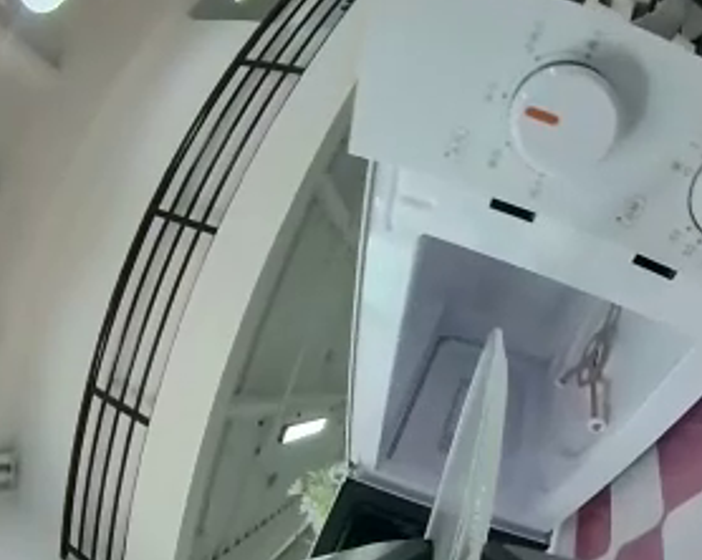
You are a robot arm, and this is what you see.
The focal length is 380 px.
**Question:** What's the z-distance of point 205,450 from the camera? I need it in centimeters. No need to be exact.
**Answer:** 247cm

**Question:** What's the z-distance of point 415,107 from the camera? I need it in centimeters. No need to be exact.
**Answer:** 14cm

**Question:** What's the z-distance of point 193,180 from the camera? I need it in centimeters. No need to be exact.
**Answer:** 303cm

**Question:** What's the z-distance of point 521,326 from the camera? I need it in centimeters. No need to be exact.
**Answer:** 48cm

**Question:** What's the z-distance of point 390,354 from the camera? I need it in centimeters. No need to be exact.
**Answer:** 25cm

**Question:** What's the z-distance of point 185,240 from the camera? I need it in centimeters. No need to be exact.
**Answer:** 293cm

